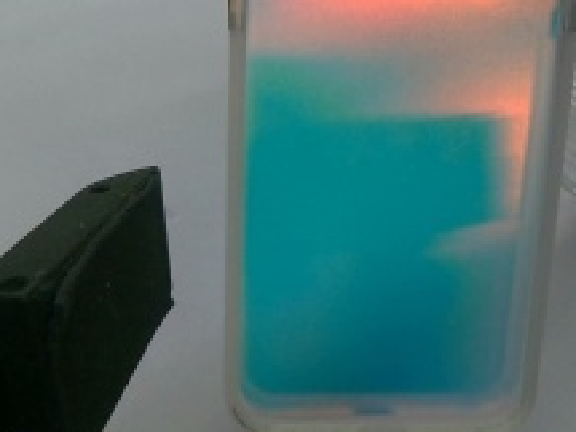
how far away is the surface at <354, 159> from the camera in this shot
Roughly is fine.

12 cm

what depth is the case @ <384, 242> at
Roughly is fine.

13 cm

